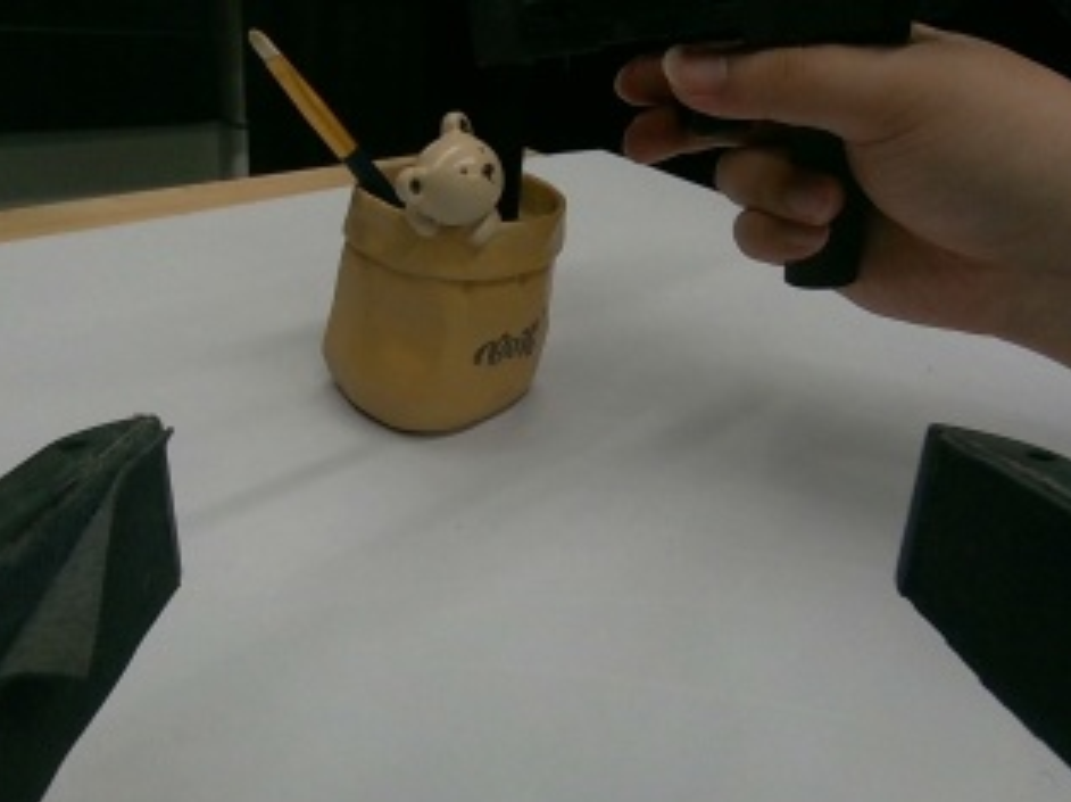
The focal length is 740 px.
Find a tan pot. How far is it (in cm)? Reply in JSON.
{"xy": [441, 298], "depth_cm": 23.9}
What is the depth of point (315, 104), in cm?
22.4
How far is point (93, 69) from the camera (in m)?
1.480
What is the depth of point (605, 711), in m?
0.181
